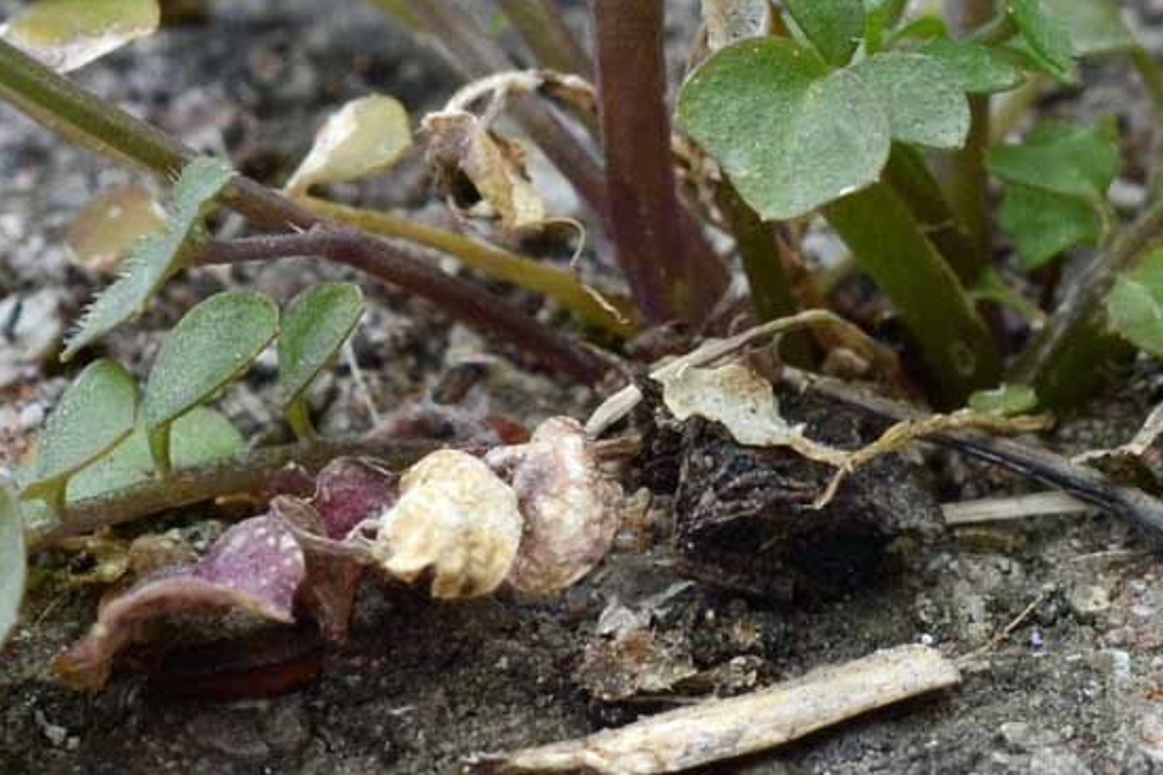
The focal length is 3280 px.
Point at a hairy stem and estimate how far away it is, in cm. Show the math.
Position in the image: (418, 286)
Edge pixels: (207, 243), (608, 366)
Apparent size = √((608 - 207)² + (366 - 243)²) = 419 px
True size ≈ 1.9 cm
Distance from the camera = focal length · true size / apparent size = 3280 · 1.9 / 419 = 14.9 cm
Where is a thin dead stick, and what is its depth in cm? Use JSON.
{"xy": [1126, 509], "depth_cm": 14.7}
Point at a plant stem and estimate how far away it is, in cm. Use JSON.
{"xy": [427, 13], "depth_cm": 16.6}
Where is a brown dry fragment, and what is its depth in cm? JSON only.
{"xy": [558, 507], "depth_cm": 13.8}
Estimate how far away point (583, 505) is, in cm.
13.8
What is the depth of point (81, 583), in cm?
14.4
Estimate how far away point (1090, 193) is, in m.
0.152
